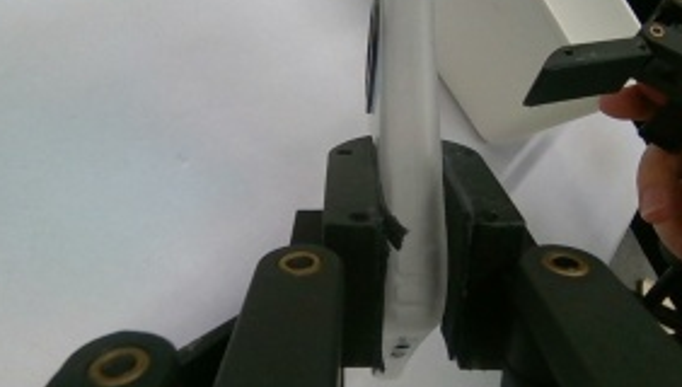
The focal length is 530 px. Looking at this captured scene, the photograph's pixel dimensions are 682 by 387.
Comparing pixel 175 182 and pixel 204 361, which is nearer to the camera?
pixel 204 361

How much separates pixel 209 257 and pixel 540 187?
260mm

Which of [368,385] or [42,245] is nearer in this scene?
[42,245]

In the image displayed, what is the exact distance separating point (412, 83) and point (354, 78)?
0.725 feet

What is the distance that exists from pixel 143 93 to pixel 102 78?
0.018m

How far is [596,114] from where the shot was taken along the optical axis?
0.464 metres

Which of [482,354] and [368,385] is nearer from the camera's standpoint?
[482,354]

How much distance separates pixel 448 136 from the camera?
0.346 m

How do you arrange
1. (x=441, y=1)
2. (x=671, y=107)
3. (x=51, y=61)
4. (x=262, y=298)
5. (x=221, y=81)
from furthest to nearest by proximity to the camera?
1. (x=441, y=1)
2. (x=221, y=81)
3. (x=51, y=61)
4. (x=671, y=107)
5. (x=262, y=298)

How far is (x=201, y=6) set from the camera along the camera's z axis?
0.270 metres

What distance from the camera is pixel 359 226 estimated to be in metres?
0.078

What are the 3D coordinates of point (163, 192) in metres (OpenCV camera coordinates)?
(-0.079, -0.001, 0.233)

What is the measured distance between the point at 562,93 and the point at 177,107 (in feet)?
0.552

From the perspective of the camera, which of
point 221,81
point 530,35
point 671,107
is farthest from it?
point 530,35

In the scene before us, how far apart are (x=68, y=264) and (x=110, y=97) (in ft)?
0.245

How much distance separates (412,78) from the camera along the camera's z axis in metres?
0.100

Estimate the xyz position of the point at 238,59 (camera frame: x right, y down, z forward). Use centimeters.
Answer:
(-5.4, -7.0, 27.3)

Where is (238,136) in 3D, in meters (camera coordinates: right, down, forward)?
(-0.051, -0.028, 0.261)

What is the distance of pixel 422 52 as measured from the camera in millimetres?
102

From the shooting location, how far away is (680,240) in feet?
0.746

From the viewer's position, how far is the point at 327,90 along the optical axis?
300 millimetres

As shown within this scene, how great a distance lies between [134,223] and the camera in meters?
0.223

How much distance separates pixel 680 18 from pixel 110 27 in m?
0.240
